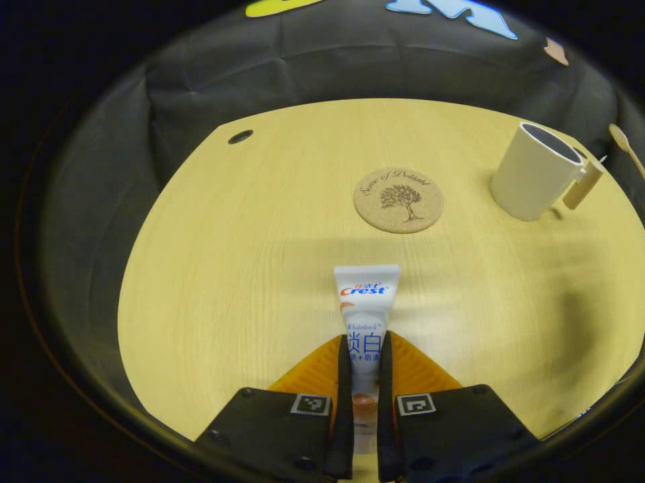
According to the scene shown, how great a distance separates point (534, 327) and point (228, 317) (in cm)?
28.0

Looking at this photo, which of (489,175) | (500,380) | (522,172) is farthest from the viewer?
(489,175)

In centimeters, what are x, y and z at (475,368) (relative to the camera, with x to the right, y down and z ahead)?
(11.1, 11.5, 10.7)

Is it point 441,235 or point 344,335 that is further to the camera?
point 441,235

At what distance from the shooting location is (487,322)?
0.124m

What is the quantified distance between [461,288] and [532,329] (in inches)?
3.56

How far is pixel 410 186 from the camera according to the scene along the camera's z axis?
0.683ft

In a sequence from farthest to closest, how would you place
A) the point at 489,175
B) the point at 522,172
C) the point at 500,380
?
1. the point at 489,175
2. the point at 522,172
3. the point at 500,380

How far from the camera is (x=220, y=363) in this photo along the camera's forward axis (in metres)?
0.151

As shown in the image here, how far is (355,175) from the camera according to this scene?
23.2 centimetres

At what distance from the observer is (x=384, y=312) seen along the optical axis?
11.8 centimetres

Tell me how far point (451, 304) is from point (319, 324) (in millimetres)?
106

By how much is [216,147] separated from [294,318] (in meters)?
0.384

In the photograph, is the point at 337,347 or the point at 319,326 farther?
the point at 319,326

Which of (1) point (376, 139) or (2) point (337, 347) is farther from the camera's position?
(1) point (376, 139)

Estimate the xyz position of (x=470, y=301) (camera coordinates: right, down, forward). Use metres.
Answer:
(0.117, 0.057, 0.137)

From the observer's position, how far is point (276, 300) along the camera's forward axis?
0.172m

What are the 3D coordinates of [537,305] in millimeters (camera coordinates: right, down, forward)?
(191, 69, 113)

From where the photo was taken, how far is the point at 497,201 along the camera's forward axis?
0.178m

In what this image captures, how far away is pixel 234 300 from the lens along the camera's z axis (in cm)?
18.0

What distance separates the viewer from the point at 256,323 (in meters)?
0.165

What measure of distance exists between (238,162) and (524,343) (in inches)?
17.05

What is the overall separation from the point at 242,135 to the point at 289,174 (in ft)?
0.691
